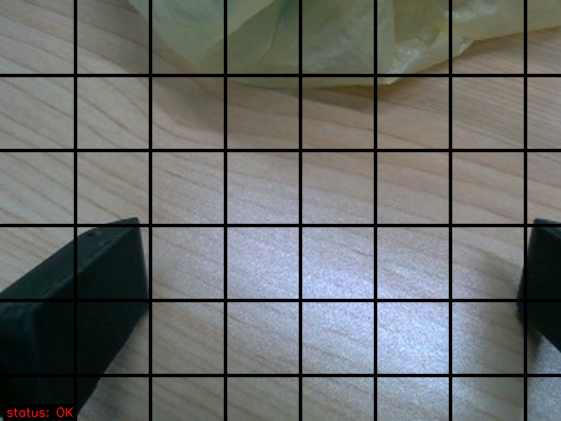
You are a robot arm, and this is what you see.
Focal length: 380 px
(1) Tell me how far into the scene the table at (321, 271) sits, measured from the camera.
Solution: 10.4cm
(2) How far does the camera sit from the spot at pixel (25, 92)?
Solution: 13.6cm
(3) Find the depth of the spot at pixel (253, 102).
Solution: 13.0cm
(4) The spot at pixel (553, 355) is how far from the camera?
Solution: 9.2cm
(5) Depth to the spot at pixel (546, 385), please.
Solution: 8.9cm
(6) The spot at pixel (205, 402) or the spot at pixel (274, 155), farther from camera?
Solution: The spot at pixel (274, 155)
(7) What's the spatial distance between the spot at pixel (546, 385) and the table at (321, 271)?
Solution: 6.1cm
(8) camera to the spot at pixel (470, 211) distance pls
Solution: 10.9cm
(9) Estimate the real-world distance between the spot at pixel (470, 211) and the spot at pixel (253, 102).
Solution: 7.7cm
